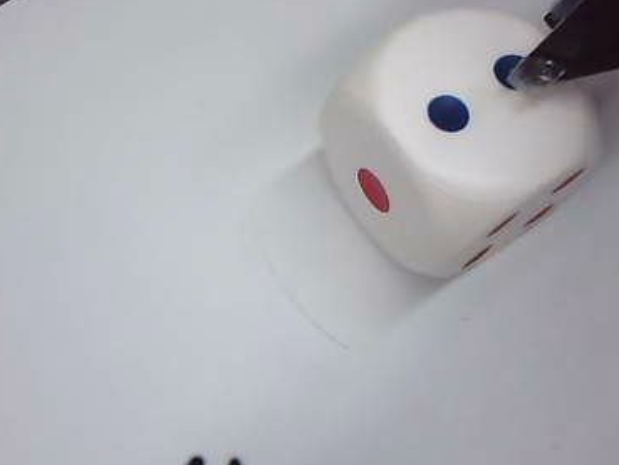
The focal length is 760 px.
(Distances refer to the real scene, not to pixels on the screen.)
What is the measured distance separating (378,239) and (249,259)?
0.056m

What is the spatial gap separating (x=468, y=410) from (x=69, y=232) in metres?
0.183

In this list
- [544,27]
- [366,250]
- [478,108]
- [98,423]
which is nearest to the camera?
[478,108]

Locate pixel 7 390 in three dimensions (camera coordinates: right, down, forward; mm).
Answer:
(-119, 62, 302)

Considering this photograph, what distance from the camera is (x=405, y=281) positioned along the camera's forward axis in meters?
0.331

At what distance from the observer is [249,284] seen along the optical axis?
12.84 inches

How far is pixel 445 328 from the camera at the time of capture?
1.064ft

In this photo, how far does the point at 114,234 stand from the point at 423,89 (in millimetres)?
148

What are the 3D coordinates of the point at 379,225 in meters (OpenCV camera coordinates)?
(0.029, -0.003, 0.313)

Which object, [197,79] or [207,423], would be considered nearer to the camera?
[207,423]

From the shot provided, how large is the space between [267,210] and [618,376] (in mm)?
161

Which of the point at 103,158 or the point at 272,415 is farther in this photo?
the point at 103,158

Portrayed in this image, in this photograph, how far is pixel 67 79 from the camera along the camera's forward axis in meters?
0.358

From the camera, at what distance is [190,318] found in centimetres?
31.9

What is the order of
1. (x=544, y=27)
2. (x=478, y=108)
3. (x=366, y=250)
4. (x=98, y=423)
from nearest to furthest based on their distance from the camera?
1. (x=478, y=108)
2. (x=98, y=423)
3. (x=366, y=250)
4. (x=544, y=27)

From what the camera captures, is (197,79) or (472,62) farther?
(197,79)

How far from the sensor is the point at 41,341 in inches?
12.21

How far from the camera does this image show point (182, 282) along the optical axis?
1.064ft

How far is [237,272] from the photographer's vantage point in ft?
1.075

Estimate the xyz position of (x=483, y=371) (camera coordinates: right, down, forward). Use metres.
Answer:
(0.071, 0.057, 0.318)

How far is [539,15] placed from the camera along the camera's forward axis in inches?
15.42

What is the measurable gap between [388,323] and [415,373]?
23 mm

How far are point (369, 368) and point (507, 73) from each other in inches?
5.08
